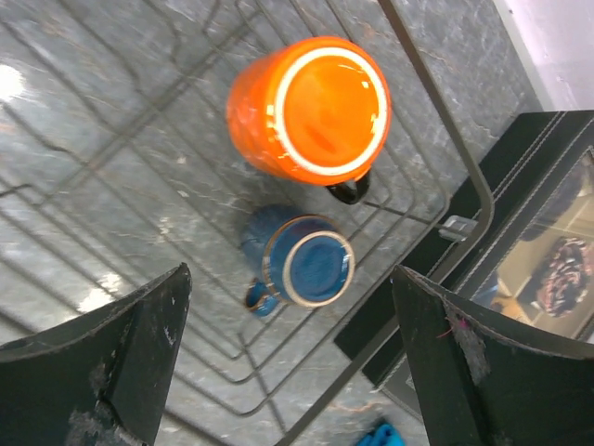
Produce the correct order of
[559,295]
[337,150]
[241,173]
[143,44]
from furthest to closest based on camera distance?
[559,295], [241,173], [143,44], [337,150]

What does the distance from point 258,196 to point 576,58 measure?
38.3 cm

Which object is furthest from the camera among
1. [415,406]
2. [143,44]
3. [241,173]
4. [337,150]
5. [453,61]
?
[453,61]

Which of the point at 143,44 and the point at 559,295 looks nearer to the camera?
the point at 143,44

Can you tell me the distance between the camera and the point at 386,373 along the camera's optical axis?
0.316m

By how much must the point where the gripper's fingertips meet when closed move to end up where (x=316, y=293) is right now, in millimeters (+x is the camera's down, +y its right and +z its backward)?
(24, 16, -84)

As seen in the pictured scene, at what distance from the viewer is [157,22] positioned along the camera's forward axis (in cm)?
25.5

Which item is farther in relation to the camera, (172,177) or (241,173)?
(241,173)

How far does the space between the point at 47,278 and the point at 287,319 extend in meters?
0.202

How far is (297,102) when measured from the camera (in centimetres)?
19.7

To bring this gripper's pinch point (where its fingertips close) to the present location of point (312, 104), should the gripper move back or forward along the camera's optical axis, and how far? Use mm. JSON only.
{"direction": "forward", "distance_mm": 53}

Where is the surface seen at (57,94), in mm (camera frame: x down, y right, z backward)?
(-87, -160, -242)

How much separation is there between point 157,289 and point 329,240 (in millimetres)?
133

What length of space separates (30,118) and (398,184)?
0.311 meters

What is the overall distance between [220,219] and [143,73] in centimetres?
12.3

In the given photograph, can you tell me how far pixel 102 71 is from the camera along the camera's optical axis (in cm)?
24.8

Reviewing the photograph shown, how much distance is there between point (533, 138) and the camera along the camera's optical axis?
0.375m

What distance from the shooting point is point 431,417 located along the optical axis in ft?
0.356

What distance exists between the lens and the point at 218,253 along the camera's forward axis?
31.0 cm

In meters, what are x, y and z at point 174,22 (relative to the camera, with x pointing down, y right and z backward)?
(-0.144, -0.087, -0.259)

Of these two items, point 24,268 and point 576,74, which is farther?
point 576,74

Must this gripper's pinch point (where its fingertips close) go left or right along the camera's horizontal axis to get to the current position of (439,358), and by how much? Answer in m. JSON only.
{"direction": "right", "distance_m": 0.043}

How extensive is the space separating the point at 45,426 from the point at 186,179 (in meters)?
0.237

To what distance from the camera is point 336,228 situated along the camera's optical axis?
0.239 metres

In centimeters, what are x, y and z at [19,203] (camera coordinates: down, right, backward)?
(-1.4, -19.0, -24.7)

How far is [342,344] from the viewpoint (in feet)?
1.210

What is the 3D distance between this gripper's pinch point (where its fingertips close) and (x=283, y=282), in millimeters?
78
